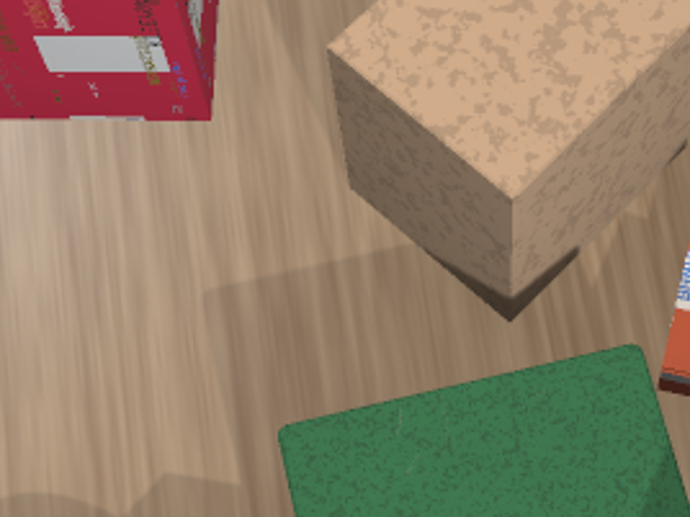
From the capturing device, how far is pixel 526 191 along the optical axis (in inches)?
18.90

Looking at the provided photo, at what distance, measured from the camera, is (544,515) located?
19.26 inches

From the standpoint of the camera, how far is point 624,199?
55.9 centimetres

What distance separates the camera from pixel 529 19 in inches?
19.60

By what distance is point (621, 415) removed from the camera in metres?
0.500

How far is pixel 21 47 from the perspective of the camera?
0.555 meters

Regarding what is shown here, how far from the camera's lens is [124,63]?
56.0 cm
